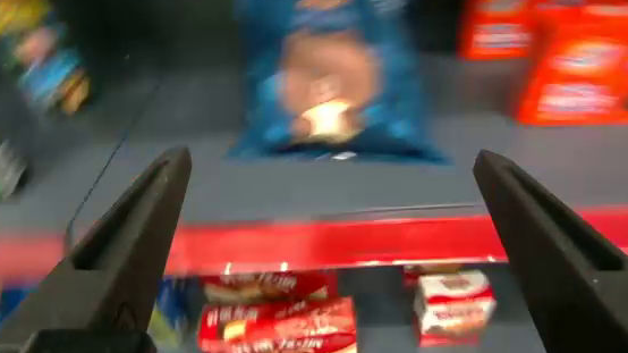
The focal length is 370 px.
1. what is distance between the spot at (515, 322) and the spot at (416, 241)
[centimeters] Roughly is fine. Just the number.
42
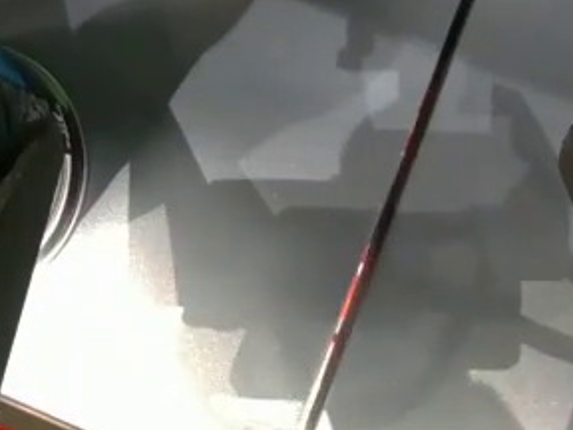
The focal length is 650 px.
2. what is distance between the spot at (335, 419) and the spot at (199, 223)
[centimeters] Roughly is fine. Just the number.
6
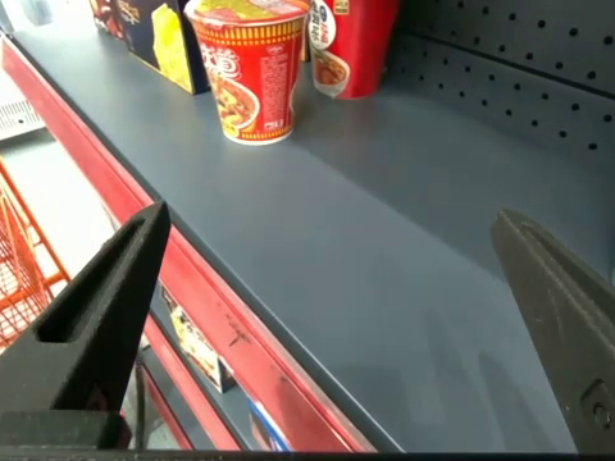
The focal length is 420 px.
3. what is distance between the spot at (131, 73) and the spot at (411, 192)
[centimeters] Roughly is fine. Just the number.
32
